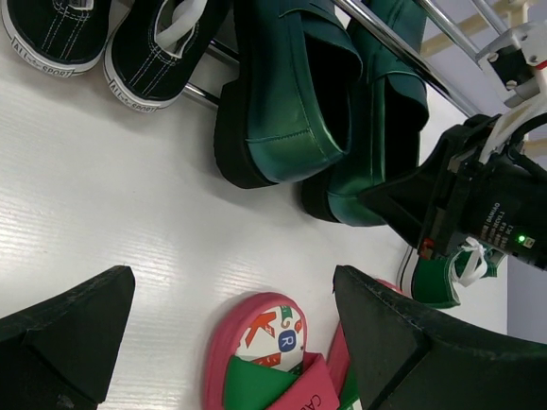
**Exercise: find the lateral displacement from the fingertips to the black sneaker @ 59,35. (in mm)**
left by 111 millimetres

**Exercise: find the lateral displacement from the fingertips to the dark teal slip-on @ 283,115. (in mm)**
right by 35 millimetres

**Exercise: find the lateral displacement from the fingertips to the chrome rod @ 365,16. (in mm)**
right by 80 millimetres

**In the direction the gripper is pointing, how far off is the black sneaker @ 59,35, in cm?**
15.7 centimetres

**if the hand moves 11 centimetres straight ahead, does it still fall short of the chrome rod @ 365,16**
yes

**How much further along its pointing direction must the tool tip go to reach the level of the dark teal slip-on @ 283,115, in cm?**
16.9 centimetres

